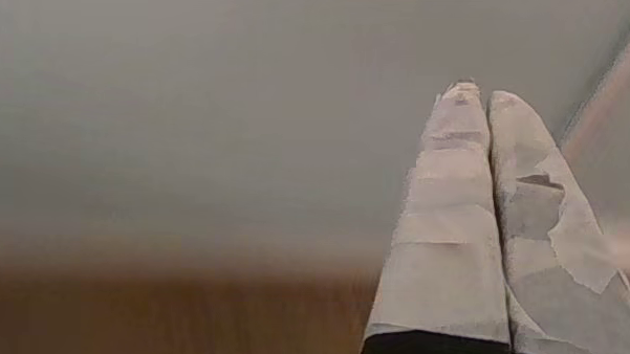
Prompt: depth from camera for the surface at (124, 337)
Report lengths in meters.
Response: About 0.80 m.

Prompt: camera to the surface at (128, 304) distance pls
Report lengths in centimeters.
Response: About 81 cm.

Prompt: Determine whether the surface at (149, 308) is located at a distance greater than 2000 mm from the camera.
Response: Nope.

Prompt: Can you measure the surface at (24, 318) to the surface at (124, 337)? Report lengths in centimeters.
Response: About 11 cm.

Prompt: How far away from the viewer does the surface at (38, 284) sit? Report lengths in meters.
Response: About 0.83 m.

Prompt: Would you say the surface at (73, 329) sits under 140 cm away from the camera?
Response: Yep.

